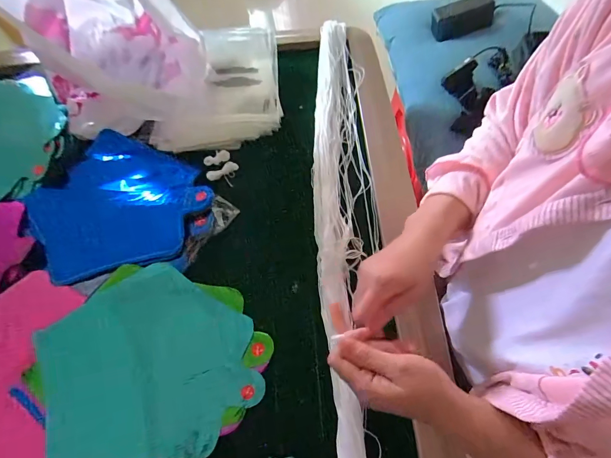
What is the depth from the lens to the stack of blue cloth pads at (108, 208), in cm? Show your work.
Edges: (53, 282), (191, 165)
Actual span across the view ≈ 24.9 cm
Apparent span = √((191 − 53)² + (282 − 165)²) = 181 px
Focal length ≈ 330 px
Depth = focal length × actual span / apparent span = 330 × 24.9 / 181 = 45.4 cm
